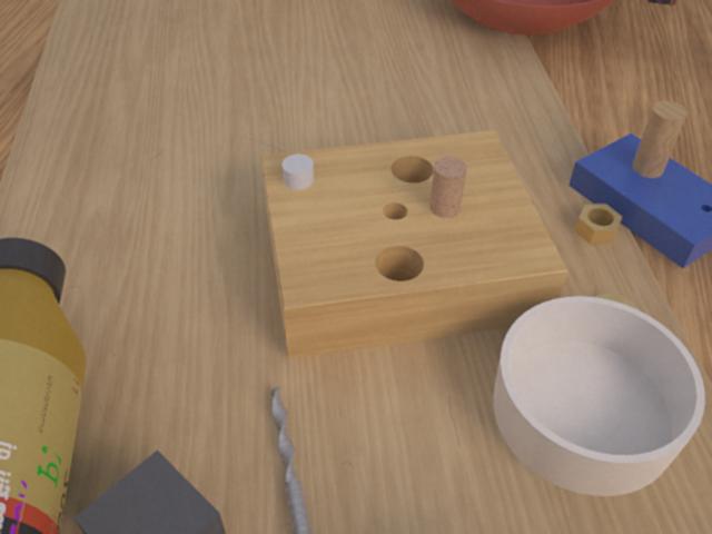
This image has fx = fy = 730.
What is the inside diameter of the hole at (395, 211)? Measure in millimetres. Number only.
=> 10
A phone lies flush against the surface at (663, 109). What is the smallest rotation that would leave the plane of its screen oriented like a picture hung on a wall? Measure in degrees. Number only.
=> 89
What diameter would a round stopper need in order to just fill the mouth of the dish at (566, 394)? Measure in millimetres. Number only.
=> 60
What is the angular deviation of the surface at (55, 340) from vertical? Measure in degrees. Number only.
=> 31
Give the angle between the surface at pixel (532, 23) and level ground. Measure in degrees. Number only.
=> 50
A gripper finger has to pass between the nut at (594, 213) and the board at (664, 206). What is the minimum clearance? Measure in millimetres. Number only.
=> 5
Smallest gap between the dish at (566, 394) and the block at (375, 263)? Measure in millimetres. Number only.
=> 8
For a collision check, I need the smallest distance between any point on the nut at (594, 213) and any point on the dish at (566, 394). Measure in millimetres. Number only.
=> 52
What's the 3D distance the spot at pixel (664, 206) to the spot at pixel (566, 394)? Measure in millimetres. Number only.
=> 102
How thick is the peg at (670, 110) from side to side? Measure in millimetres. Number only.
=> 13
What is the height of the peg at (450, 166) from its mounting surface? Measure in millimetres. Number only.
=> 20
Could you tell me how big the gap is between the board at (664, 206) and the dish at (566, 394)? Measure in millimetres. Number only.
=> 56
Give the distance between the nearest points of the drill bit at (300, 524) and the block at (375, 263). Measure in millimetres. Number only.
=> 15
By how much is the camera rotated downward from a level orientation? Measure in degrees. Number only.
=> 47
